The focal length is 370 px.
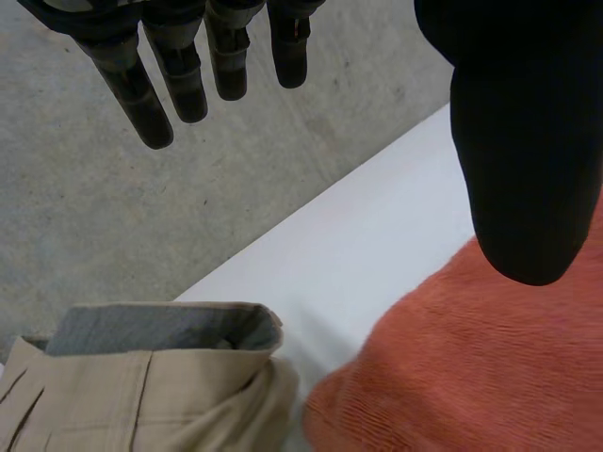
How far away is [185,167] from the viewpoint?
578mm

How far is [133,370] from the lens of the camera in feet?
0.678

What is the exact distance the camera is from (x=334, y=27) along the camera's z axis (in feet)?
2.104

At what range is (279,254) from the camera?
1.690 ft

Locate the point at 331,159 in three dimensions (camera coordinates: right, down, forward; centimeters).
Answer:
(5.2, -12.7, 67.5)

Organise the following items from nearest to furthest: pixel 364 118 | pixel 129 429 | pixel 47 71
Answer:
pixel 129 429 < pixel 47 71 < pixel 364 118

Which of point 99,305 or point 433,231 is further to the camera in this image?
point 433,231

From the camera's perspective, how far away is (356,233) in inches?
17.34

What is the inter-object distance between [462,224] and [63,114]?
527 millimetres

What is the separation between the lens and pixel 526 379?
187 mm

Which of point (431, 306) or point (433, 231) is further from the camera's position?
point (433, 231)

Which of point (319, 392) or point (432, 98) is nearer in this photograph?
point (319, 392)

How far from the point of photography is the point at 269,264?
500mm

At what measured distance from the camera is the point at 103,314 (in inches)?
9.53

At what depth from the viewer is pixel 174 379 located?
20.3cm

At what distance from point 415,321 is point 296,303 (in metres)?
0.143

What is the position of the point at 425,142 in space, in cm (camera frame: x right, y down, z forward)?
(19.9, -14.1, 59.9)

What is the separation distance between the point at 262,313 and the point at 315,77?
1.631ft

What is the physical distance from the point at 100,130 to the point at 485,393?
55.7cm

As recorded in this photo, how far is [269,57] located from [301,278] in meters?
0.390

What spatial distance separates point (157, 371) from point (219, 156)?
0.441m

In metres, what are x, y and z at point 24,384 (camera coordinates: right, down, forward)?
(-0.171, 0.095, 0.225)

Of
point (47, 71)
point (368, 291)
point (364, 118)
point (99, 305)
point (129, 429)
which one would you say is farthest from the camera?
point (364, 118)
